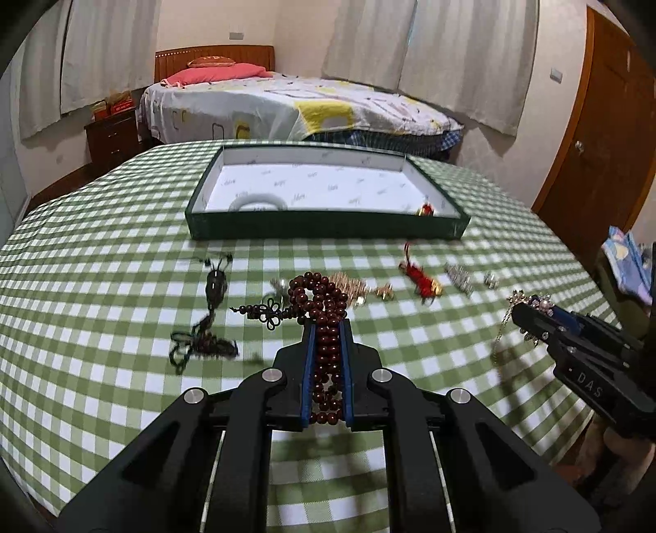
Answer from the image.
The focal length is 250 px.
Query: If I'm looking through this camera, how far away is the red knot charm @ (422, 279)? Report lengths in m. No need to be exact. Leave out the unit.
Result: 0.23
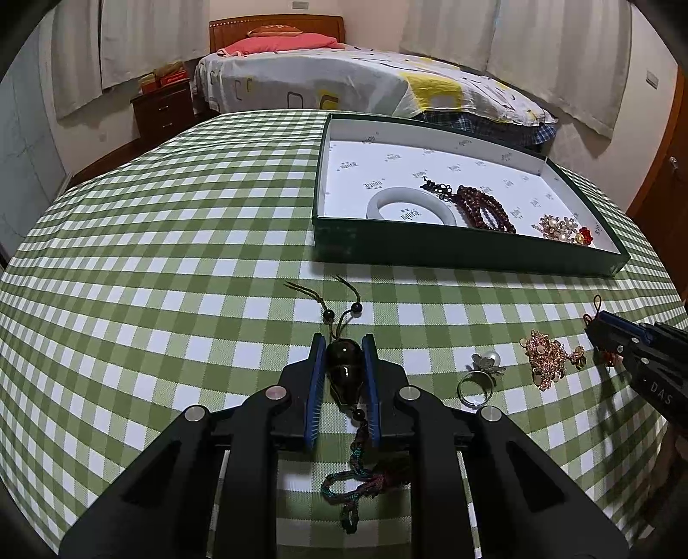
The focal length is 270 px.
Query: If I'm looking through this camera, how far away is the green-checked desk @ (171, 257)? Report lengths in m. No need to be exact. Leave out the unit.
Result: 0.16
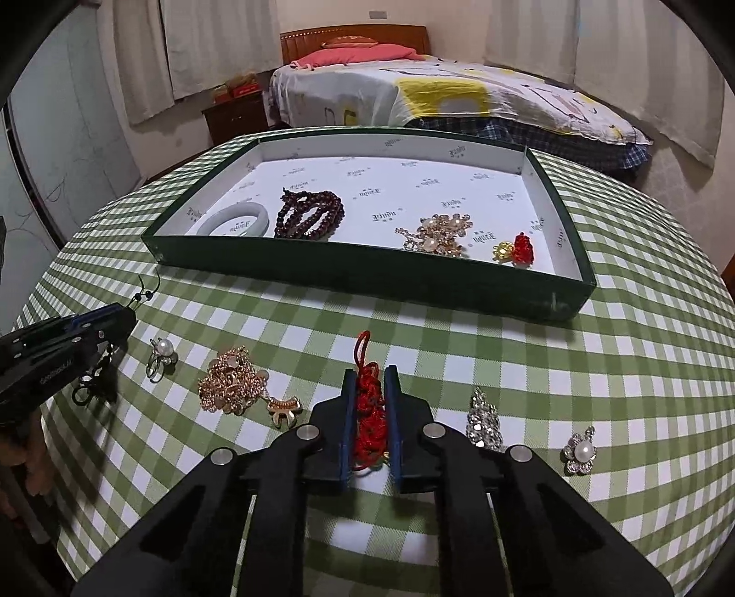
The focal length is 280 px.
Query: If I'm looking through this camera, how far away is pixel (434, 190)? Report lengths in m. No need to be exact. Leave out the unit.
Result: 0.23
